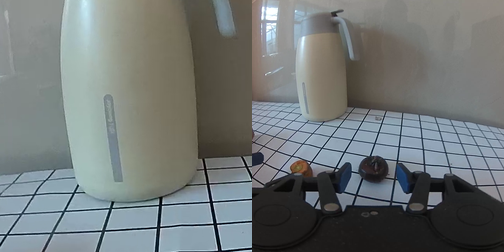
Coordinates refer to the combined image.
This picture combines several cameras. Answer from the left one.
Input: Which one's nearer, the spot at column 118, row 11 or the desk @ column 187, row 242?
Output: desk @ column 187, row 242
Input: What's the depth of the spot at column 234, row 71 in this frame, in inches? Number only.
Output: 16.9
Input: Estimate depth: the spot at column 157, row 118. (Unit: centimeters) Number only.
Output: 32.6
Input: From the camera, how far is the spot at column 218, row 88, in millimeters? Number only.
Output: 437
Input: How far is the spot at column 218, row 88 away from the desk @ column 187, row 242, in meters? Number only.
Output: 0.230
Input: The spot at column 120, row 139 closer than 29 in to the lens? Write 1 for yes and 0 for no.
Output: 1
